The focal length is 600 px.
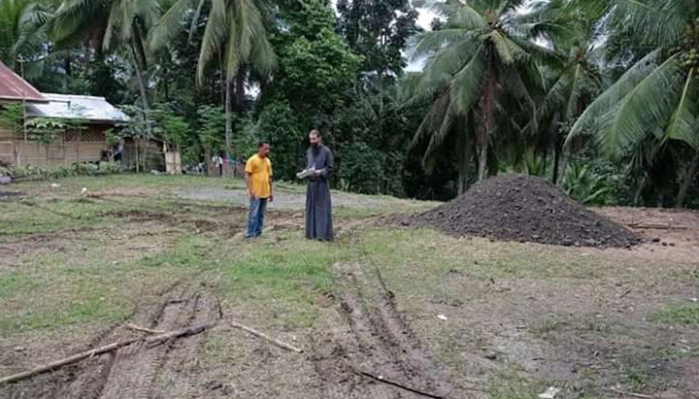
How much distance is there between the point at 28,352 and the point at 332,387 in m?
2.16

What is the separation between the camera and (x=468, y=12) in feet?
64.1

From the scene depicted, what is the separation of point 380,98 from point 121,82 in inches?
544

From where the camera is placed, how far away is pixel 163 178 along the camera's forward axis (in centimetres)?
1917

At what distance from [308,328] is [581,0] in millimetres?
9199

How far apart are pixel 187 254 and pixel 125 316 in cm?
274

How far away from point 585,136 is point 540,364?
18.5 m

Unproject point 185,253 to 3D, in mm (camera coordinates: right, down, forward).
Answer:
(-2109, 701, 7785)

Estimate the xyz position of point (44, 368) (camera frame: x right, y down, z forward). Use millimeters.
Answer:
(-1967, 1089, 3891)

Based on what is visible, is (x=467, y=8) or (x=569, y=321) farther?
(x=467, y=8)

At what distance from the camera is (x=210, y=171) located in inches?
870

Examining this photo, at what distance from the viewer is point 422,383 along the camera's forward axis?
384 cm

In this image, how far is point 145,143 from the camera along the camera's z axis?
70.1 feet

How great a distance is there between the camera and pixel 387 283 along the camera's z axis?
6.53 m

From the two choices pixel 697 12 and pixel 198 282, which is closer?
pixel 198 282

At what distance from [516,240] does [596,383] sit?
5.48 meters

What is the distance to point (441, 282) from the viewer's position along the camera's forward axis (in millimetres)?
6656

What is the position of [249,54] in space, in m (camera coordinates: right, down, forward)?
(-3.34, -4.85, 20.25)

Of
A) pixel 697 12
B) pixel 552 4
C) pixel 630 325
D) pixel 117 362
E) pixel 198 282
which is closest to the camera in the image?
pixel 117 362

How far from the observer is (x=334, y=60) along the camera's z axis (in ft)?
70.2

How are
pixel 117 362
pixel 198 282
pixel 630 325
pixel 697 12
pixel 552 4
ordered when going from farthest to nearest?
pixel 552 4
pixel 697 12
pixel 198 282
pixel 630 325
pixel 117 362

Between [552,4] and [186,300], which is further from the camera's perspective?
[552,4]

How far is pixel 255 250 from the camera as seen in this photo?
26.3ft
